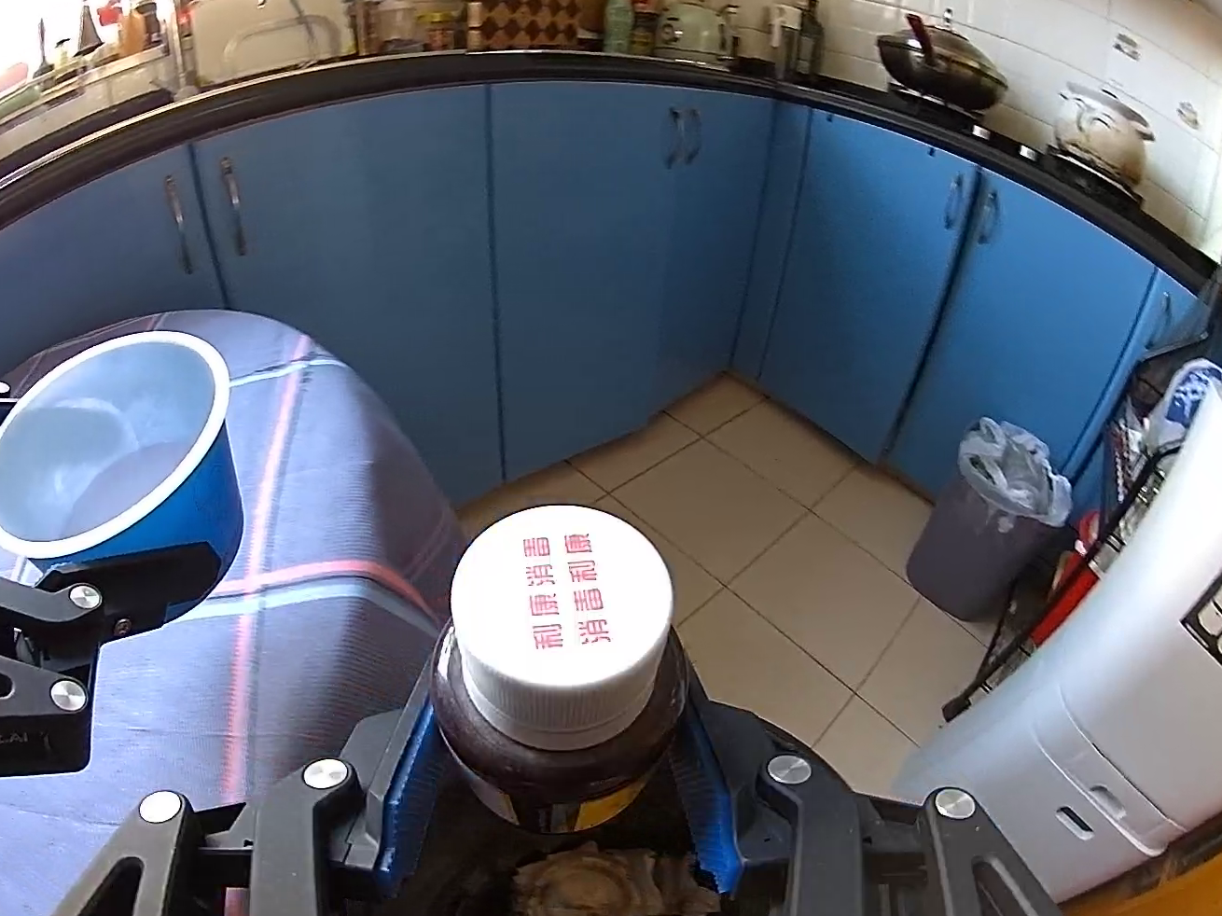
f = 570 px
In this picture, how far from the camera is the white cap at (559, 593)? 7.4 centimeters
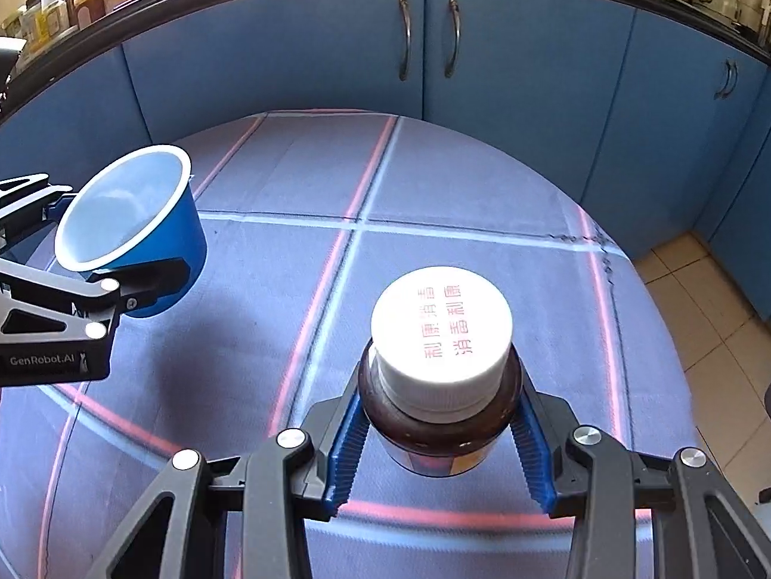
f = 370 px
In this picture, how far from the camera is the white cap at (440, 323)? 7.4 centimeters
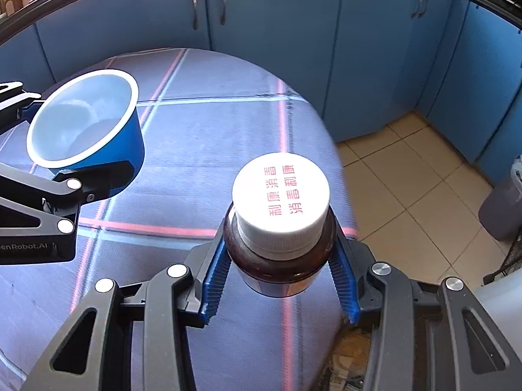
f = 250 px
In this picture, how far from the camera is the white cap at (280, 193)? 7.4 centimeters
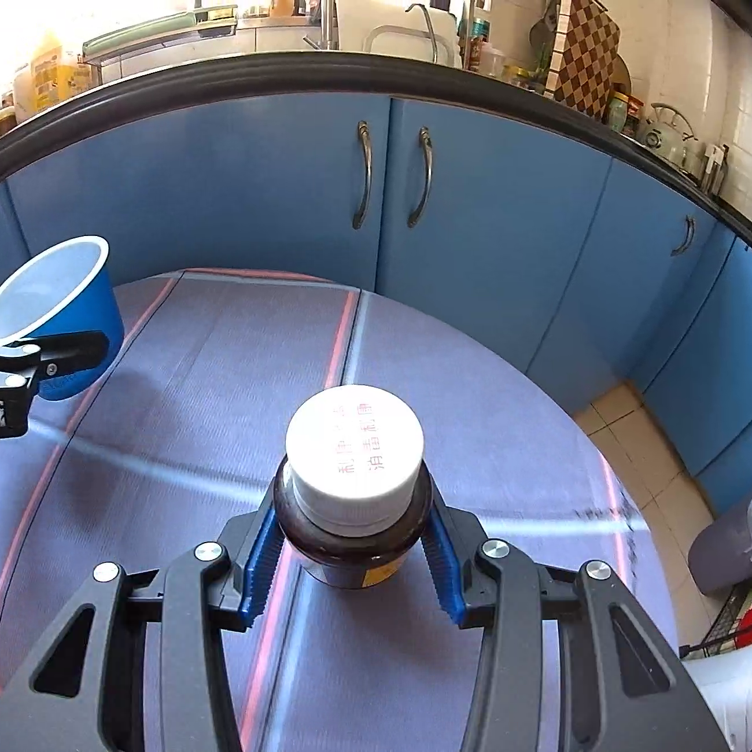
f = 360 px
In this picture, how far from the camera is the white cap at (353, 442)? 7.3 centimeters
